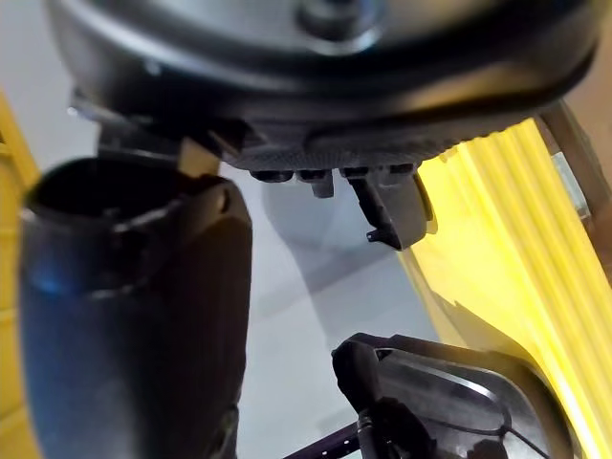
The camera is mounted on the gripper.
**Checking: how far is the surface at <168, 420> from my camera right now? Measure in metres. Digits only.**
0.05

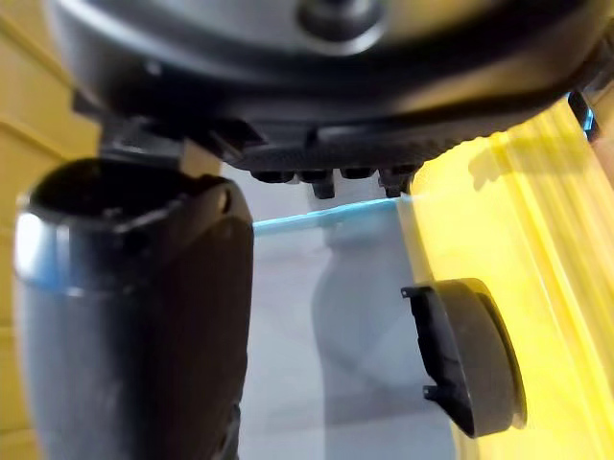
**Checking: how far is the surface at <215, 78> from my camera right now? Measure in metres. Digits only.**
0.05

